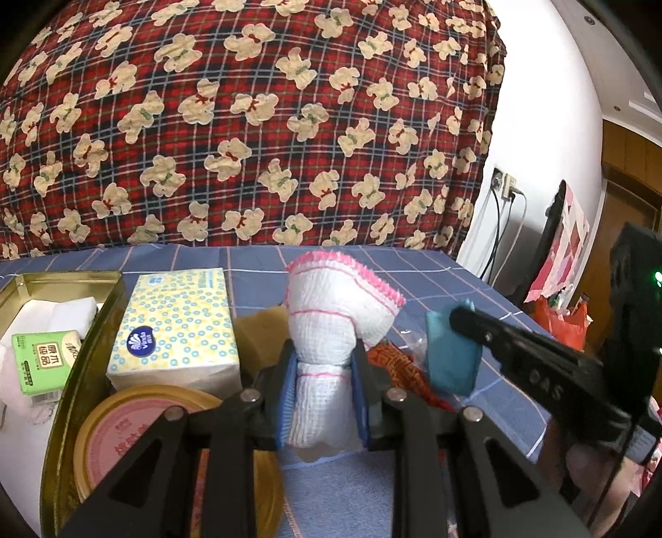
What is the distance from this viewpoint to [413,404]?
0.233 ft

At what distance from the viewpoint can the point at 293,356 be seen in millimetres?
103

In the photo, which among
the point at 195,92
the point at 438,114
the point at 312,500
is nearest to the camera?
the point at 312,500

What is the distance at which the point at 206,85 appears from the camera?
258 millimetres

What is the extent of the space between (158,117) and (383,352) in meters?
0.425

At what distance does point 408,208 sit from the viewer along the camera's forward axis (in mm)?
534

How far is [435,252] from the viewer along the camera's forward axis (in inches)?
23.91

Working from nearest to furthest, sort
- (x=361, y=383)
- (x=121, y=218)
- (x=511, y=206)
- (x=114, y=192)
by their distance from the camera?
(x=361, y=383) → (x=114, y=192) → (x=121, y=218) → (x=511, y=206)

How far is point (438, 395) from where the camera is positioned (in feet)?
0.574

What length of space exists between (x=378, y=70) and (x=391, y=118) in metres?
0.106

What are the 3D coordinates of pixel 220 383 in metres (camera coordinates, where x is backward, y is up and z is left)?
(-0.143, -0.065, 0.066)

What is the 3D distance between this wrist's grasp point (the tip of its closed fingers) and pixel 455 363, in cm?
9.8

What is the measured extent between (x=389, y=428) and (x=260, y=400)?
0.141ft

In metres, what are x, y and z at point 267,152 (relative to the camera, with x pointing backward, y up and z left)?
(-0.368, 0.214, 0.091)

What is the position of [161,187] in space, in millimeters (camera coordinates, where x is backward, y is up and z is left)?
(-320, 151, 257)

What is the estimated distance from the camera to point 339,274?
11.3cm

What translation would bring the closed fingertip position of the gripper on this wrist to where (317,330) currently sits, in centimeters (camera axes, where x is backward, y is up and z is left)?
(2.7, 1.5, 0.2)

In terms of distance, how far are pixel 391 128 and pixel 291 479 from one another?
545 mm

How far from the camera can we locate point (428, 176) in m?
0.517

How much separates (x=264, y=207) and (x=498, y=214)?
660 mm

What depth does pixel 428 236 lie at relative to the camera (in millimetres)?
607

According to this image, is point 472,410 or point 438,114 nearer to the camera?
point 472,410

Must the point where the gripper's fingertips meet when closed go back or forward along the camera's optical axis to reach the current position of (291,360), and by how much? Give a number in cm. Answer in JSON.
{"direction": "back", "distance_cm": 3.2}

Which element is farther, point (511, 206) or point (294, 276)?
point (511, 206)

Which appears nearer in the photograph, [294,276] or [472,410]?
[472,410]

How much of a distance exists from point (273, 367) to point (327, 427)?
0.106 ft

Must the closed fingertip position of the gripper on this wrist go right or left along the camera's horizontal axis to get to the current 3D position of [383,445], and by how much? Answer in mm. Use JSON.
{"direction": "right", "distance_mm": 18}
